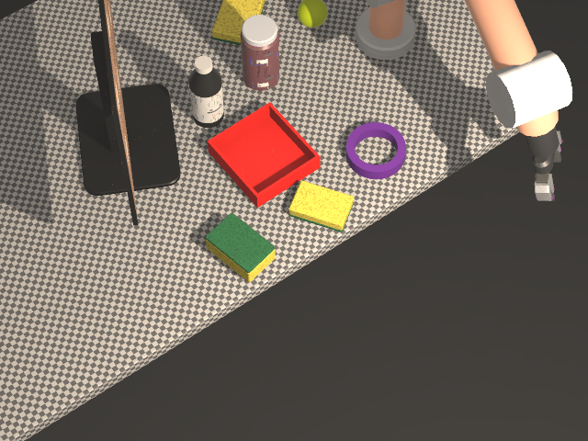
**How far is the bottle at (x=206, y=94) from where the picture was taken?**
8 ft

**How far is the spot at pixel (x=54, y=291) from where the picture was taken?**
8 ft

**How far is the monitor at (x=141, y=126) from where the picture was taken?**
9 ft

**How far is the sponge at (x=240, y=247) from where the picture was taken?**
8 ft

